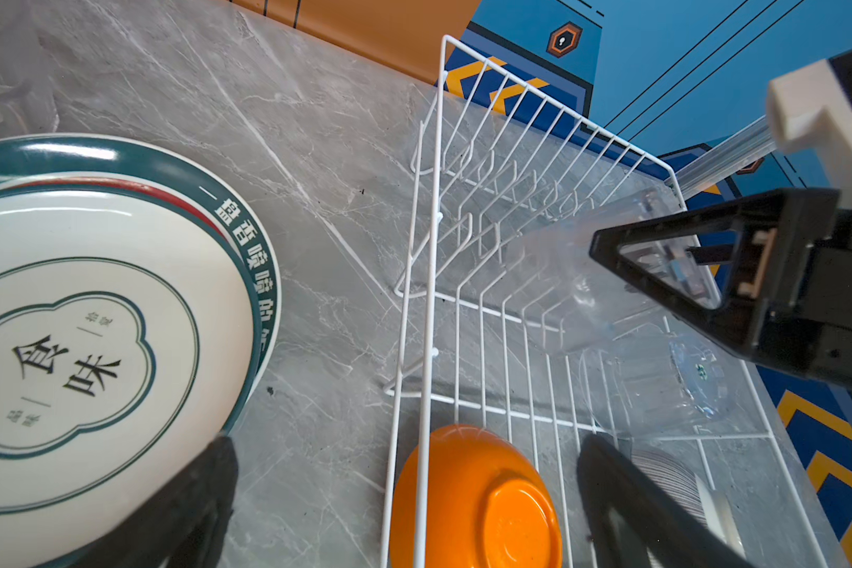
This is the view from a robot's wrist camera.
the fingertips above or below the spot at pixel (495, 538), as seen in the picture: Above.
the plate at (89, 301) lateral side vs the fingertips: Left.
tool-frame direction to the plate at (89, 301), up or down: Down.
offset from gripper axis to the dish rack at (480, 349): 7.1 cm right, then 14.0 cm down.
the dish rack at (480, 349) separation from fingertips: 25.6 cm.
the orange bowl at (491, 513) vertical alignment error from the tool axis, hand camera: 12.1 cm down.
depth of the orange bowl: 19.6 cm.
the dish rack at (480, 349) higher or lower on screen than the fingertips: Higher.
